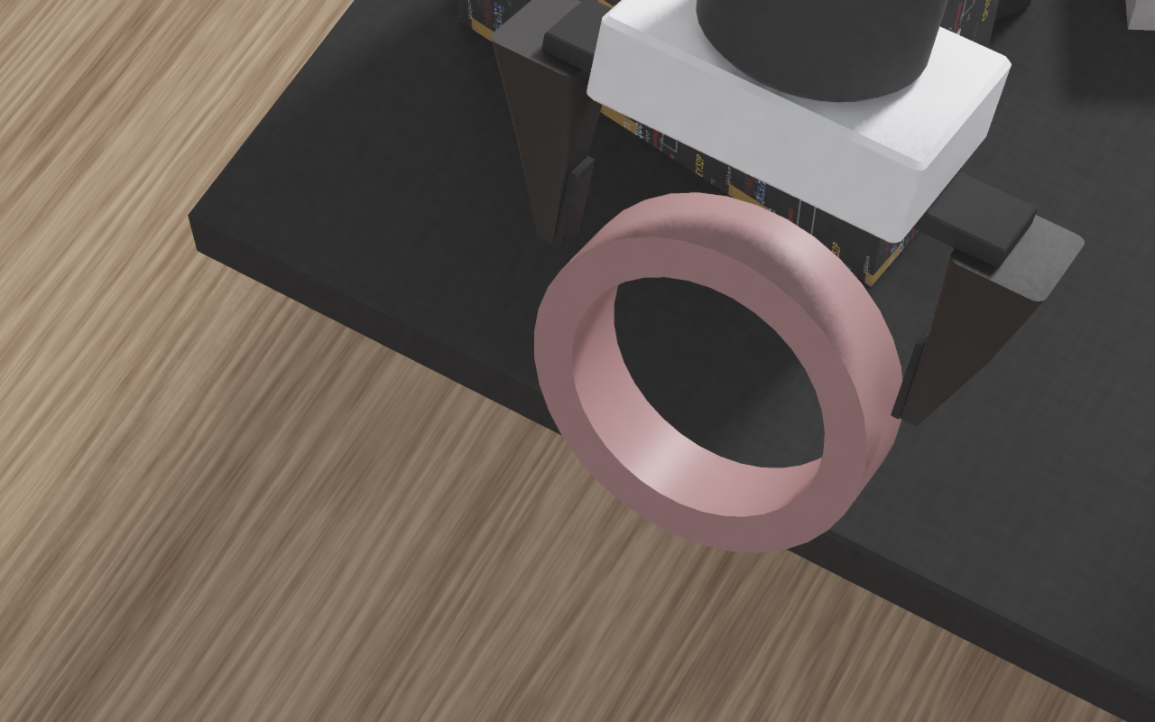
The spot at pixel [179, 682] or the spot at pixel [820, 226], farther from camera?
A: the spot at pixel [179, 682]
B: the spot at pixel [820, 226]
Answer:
A
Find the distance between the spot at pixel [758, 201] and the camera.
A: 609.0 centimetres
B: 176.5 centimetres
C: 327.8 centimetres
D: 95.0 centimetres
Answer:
D
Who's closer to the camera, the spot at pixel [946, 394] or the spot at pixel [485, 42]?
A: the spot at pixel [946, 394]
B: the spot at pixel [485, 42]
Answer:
A
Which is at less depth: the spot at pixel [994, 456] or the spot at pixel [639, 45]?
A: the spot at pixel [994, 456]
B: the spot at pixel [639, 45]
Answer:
B
